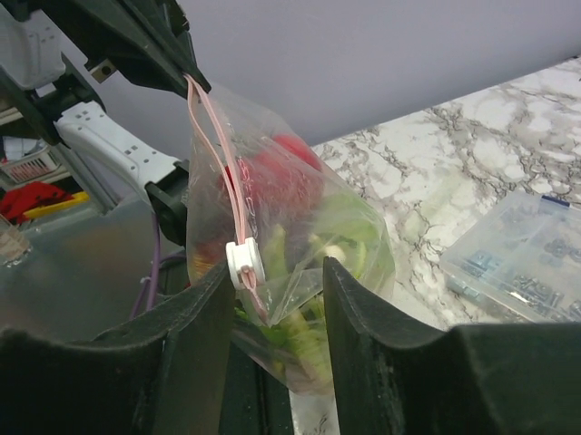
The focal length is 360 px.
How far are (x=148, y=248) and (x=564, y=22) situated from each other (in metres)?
0.87

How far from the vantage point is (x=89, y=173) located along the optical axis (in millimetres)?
698

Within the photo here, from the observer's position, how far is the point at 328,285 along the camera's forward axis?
11.8cm

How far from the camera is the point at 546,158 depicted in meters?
0.48

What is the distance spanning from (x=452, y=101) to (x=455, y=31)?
0.13 m

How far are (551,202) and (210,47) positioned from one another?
0.56 meters

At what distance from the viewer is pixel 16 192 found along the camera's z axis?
1900 mm

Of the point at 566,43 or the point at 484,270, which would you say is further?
the point at 566,43

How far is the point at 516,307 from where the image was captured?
0.33m

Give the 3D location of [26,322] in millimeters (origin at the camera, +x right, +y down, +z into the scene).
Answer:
(-410, 158, 542)

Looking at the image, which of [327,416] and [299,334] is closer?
[299,334]

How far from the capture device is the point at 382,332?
7.4 centimetres

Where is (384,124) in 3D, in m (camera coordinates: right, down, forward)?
(0.174, -0.180, 0.675)

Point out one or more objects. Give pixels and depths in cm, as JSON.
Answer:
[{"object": "white slider", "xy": [243, 265], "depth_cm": 12.2}]

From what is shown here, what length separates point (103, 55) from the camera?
0.24 metres

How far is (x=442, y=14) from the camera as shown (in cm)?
63.4

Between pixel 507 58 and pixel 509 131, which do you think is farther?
pixel 507 58

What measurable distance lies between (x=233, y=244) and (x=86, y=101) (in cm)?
49.3
